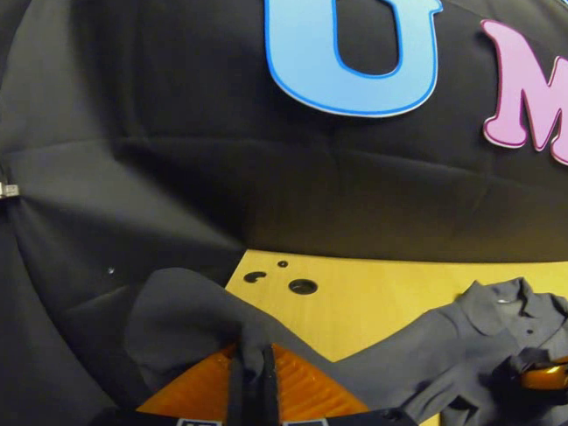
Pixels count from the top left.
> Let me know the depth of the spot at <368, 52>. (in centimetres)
35.8 centimetres
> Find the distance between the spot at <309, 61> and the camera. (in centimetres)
36.9 centimetres
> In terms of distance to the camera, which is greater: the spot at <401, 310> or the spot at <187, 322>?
The spot at <401, 310>
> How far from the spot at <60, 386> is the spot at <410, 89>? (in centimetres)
86.0 centimetres
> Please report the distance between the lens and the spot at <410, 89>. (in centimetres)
37.9 centimetres
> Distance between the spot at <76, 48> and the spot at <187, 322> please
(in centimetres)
57.7 centimetres
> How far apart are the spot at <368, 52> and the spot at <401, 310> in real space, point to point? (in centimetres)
47.8 centimetres
